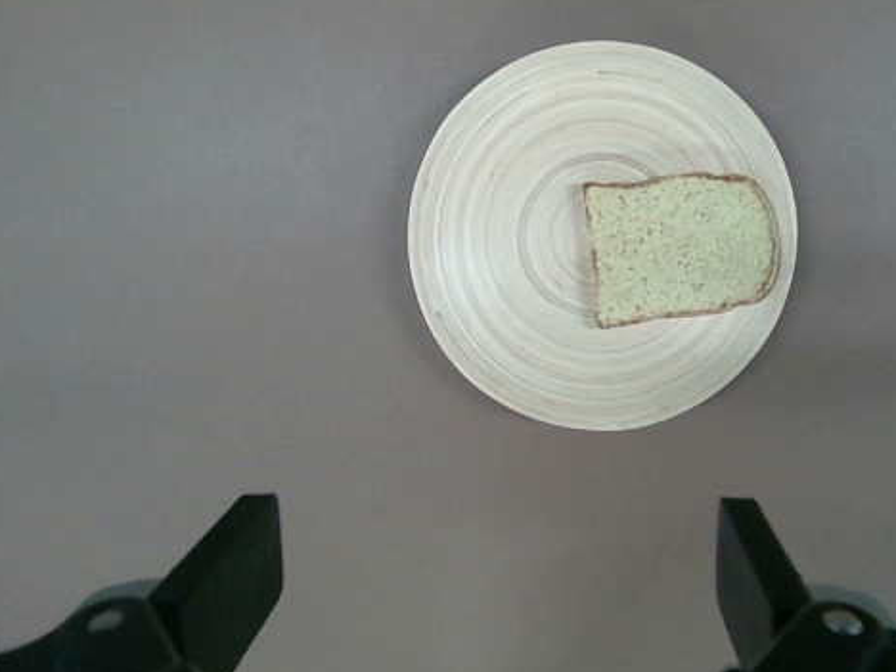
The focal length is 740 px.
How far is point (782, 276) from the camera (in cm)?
57.1
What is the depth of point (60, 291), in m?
0.629
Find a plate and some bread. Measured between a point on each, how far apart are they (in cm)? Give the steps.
Plate: at (567, 117), depth ≈ 58.5 cm
Bread: at (682, 244), depth ≈ 57.4 cm
Difference across the image ≈ 13.3 cm
Depth difference = 58.5 - 57.4 = 1.1 cm
Straight-line distance = √(difference across the image² + depth difference²) = √(13.3² + 1.1²) = 13.3 cm
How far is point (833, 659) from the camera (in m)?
0.097
